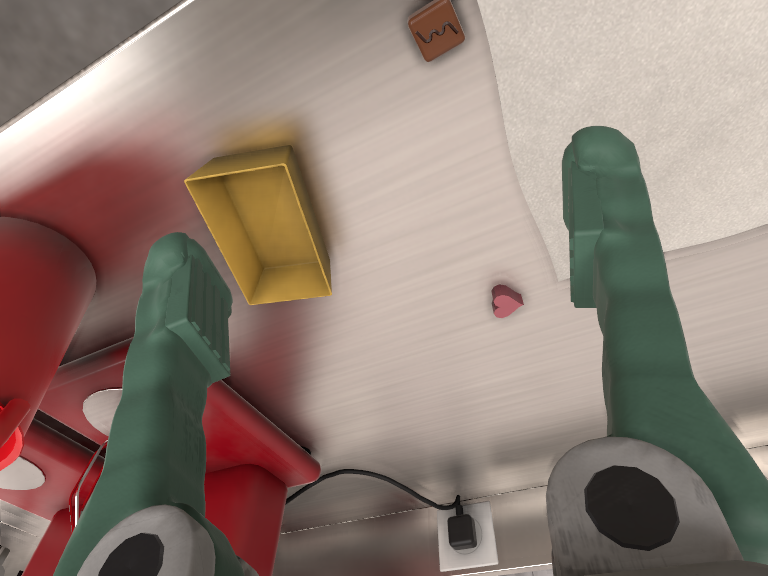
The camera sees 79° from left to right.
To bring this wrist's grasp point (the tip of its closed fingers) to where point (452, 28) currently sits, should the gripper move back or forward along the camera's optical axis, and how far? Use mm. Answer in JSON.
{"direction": "forward", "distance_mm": 125}

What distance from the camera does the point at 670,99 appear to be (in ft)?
0.97

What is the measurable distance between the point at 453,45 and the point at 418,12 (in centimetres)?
2.6

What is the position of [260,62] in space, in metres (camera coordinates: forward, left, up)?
(0.289, 0.077, 0.141)

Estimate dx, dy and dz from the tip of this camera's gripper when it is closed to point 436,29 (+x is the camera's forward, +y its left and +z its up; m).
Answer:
(0.127, -0.031, 0.128)

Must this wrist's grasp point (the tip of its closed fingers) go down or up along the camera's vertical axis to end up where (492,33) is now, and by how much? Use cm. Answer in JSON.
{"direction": "up", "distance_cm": 13.2}

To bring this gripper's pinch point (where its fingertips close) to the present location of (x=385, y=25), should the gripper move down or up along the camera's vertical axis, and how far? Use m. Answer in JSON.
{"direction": "up", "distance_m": 0.137}

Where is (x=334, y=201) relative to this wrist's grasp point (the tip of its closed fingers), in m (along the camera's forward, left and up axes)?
(0.220, 0.037, 0.048)

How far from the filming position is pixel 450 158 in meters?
0.33

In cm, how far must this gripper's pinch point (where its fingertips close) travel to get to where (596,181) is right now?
5.8

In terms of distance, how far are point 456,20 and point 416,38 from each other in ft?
0.08

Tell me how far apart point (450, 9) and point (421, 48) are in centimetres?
2.5

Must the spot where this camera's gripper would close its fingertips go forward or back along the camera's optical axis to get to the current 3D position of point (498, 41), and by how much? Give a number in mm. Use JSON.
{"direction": "forward", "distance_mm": 141}

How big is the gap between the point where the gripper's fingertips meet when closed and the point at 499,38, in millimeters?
203

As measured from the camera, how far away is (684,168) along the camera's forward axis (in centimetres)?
32.7

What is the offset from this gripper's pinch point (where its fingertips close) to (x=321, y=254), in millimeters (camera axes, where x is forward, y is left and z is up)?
(219, 46, 7)

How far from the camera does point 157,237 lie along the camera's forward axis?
0.38m

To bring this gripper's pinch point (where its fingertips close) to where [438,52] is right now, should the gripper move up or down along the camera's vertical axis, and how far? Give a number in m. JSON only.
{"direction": "up", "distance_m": 0.119}

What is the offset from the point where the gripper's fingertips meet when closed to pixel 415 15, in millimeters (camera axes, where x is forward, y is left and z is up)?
(125, -19, 134)

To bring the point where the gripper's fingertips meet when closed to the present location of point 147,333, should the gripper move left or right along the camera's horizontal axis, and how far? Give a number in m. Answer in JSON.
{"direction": "left", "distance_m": 0.054}
